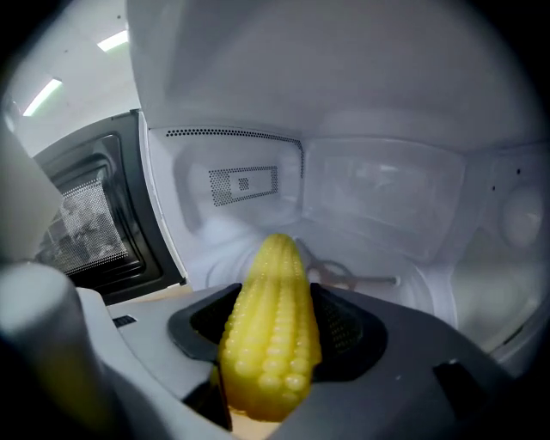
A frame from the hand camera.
[request] Work out which of point [345, 269] and point [243, 210] is closer to the camera.
[reply] Point [345, 269].
[request] Work out which of point [231, 271] and point [342, 181] is closer to the camera.
[reply] Point [231, 271].
[request] Work out which of point [223, 157] and point [354, 181] is closer to the camera.
[reply] Point [223, 157].
[request] Say the depth of point [187, 194]. Give it in cm.
[reply] 14.0 centimeters.
